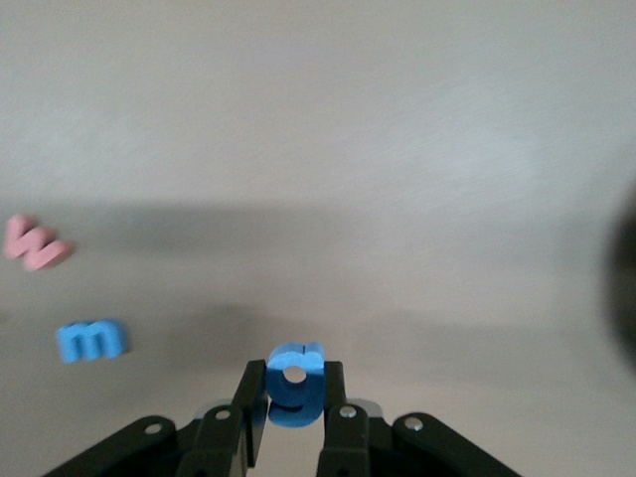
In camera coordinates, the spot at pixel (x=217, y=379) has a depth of 9.8 in.
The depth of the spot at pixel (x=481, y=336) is 9.5 in.
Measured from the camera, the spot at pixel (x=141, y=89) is 9.0 in away.
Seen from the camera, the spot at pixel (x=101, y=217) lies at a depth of 9.3 in.
